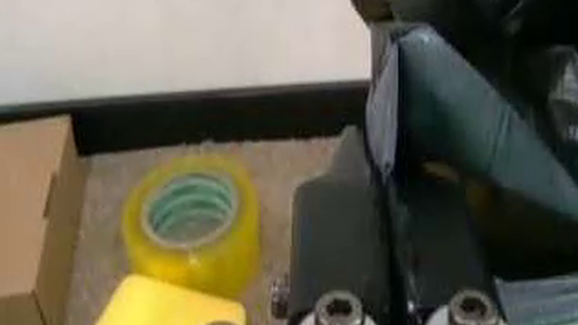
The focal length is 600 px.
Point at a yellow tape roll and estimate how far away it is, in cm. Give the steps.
Position in the image: (191, 213)
Edge pixels: (123, 226), (257, 226)
Apparent span = 257 - 123 = 134 px
True span ≈ 10.4 cm
Distance from the camera = focal length × true span / apparent span = 600 × 10.4 / 134 = 46.6 cm
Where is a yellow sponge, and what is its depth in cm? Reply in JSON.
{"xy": [155, 318], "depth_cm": 40.5}
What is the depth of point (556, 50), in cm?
14.5
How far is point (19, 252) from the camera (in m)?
0.43
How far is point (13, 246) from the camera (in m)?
0.44
